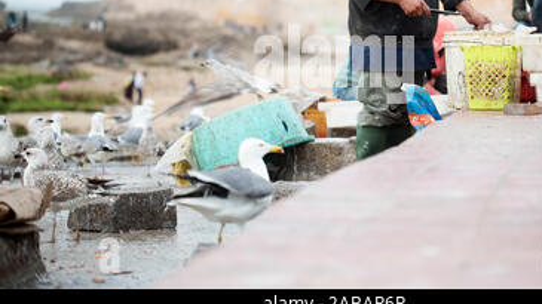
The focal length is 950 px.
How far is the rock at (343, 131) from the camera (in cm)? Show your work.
Opposite edges: (327, 132), (356, 132)
Actual size ≈ 28.6 cm
Size in the image = 356 − 327 = 29 px
Depth = focal length × actual size / size in the image = 950 × 28.6 / 29 = 936.9 cm
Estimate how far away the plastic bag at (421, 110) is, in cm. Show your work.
Opposite edges: (404, 83), (425, 127)
Actual size ≈ 28.6 cm
Size in the image = √((425 − 404)² + (127 − 83)²) = 49 px
Depth = focal length × actual size / size in the image = 950 × 28.6 / 49 = 554.5 cm
